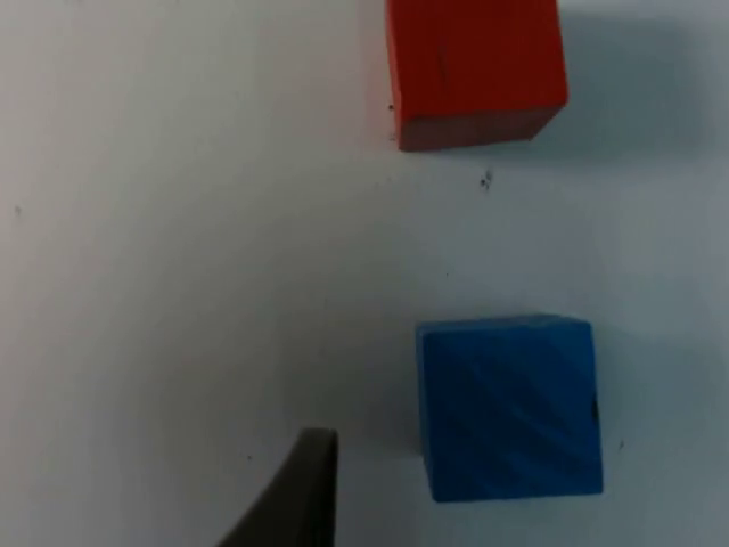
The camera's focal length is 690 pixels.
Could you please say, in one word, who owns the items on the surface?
Unknown
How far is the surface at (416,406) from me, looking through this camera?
10 inches
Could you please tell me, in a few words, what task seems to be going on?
Possibly picking up or arranging blocks.
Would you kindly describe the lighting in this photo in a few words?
Dim, with soft shadows.
